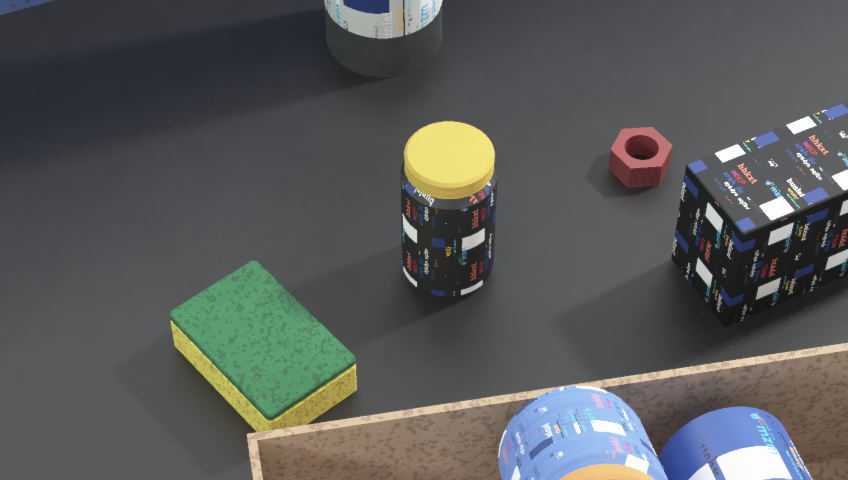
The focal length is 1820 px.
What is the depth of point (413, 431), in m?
1.03
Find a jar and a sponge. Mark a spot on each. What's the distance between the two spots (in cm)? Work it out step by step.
Jar: at (448, 208), depth ≈ 115.5 cm
Sponge: at (263, 350), depth ≈ 115.7 cm
Offset across the image ≈ 14.8 cm
Depth offset = 115.7 - 115.5 = 0.2 cm
Distance = sqrt(offset across the image^2 + depth offset^2) = sqrt(14.8^2 + 0.2^2) = 14.8 cm
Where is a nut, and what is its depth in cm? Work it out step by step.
Location: (644, 146)
Edge pixels: (626, 185), (653, 129)
Span in the image = sqrt((653 - 626)^2 + (185 - 129)^2) = 62 px
Physical span ≈ 4.6 cm
Distance = focal length * physical span / span in the image = 1820 * 4.6 / 62 = 135.0 cm
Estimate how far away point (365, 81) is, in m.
1.36
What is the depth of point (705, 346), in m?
1.20
